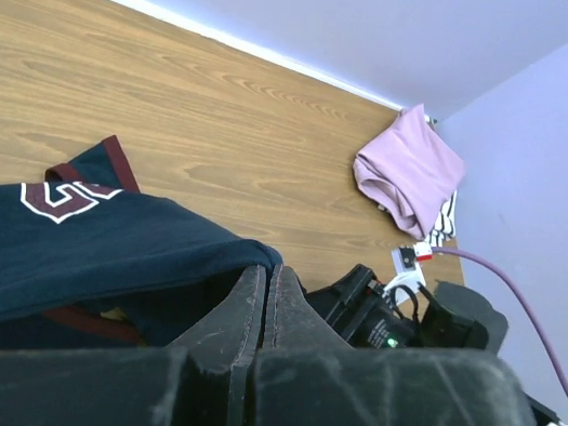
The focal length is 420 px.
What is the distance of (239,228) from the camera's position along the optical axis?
573 millimetres

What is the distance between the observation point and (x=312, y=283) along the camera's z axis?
1.986 feet

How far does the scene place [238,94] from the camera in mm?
653

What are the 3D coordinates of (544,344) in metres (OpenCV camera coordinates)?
(0.433, 0.218, 0.685)

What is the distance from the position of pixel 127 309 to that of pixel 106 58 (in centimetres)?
33.0

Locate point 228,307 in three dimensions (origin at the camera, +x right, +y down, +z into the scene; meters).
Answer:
(-0.013, 0.023, 0.101)

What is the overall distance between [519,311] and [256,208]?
511 millimetres

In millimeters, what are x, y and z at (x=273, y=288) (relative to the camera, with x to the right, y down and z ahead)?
(-3, 21, 117)

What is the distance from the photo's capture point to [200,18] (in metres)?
0.65

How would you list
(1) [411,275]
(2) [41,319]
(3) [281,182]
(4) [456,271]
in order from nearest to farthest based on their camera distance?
1. (2) [41,319]
2. (1) [411,275]
3. (3) [281,182]
4. (4) [456,271]

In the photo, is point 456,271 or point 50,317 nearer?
point 50,317

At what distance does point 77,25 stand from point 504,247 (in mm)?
777

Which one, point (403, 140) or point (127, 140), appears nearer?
point (127, 140)

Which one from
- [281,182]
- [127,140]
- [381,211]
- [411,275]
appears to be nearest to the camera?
[411,275]

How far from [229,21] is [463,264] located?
2.023 feet

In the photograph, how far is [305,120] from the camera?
713 millimetres

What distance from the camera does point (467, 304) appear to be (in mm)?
395

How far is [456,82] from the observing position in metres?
0.83

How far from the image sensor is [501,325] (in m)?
0.38

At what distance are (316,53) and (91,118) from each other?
401 millimetres

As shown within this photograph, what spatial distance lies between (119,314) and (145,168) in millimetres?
186

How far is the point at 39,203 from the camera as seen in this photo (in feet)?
1.35

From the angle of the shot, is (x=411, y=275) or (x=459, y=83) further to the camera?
(x=459, y=83)
